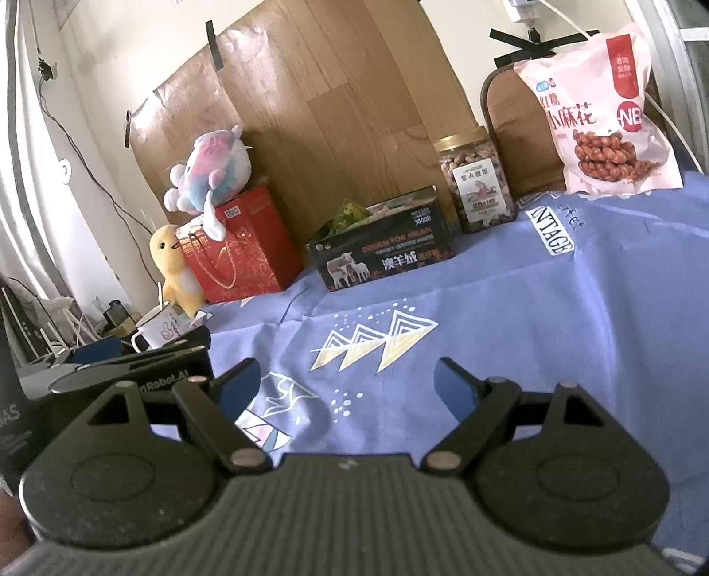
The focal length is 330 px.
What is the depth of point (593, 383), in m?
0.17
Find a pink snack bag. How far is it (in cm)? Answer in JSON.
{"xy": [598, 111], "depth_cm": 29.8}
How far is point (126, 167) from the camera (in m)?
0.72
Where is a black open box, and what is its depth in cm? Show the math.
Location: (383, 255)
Endpoints: (370, 216), (389, 275)
Span in pixels = √((389 - 370)² + (275 - 216)²) = 62 px
Physical span ≈ 8.8 cm
Depth = focal length × physical span / span in pixels = 330 × 8.8 / 62 = 46.8 cm
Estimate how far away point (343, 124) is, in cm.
54.9
